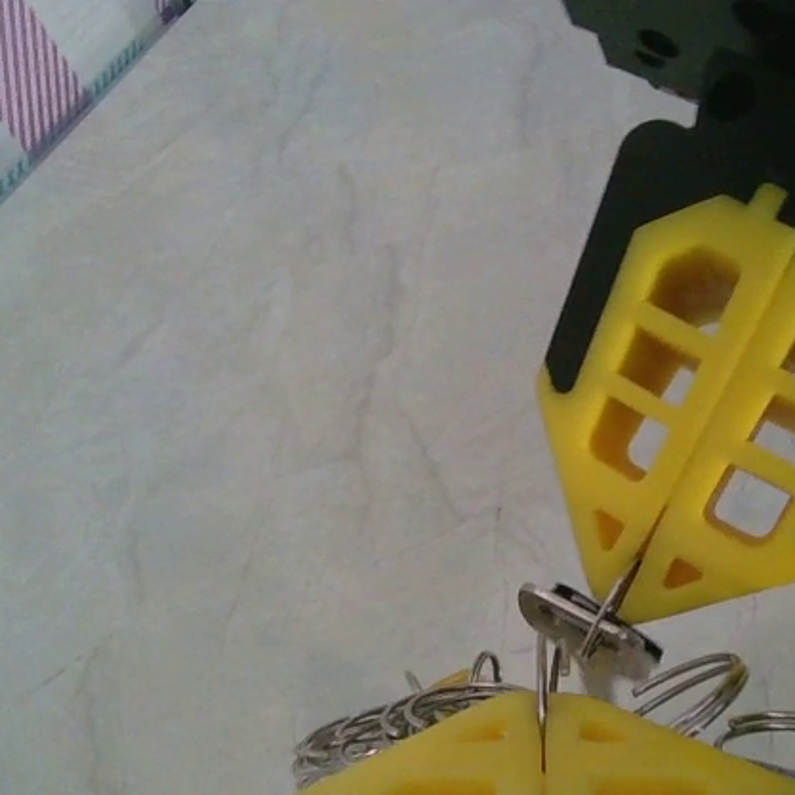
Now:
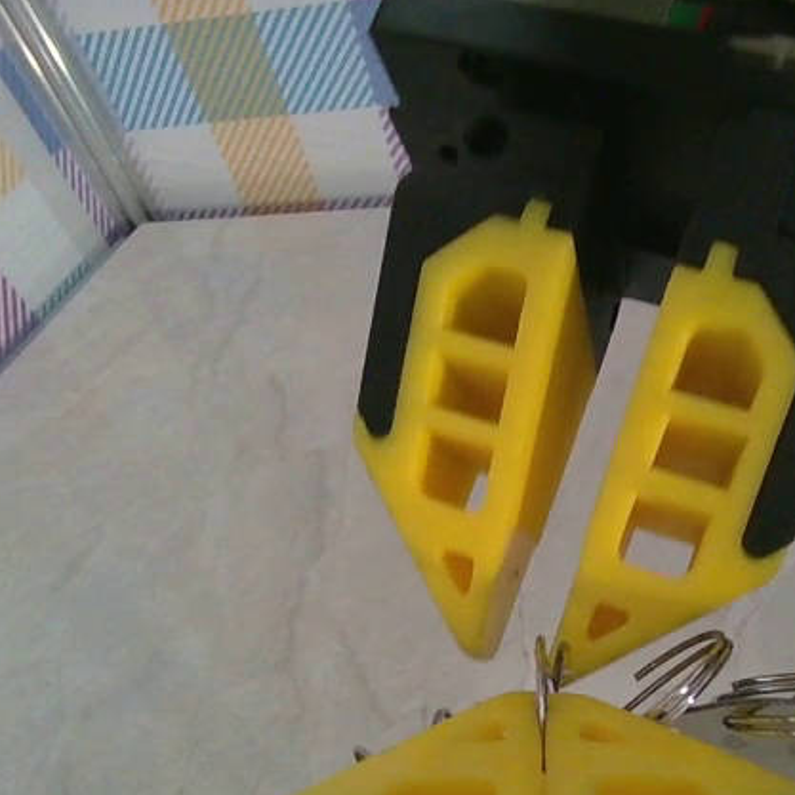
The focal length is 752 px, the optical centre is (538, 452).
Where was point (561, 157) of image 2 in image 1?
moved
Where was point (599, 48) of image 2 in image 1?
moved
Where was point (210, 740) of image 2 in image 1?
[276, 520]
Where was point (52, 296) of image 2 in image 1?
[105, 73]
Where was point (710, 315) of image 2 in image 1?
moved
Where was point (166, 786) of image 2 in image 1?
[232, 560]
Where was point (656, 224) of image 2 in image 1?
moved
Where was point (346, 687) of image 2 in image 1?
[416, 480]
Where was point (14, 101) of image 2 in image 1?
out of view
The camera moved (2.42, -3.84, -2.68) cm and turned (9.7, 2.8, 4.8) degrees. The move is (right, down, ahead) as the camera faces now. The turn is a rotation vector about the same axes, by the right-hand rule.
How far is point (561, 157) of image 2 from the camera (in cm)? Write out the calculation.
Match in image 1: it moved, so can't triangulate
Depth by eye ≈ 10.2 cm
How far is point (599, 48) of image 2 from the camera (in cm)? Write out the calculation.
Match in image 1: it moved, so can't triangulate
Depth by eye ≈ 9.8 cm
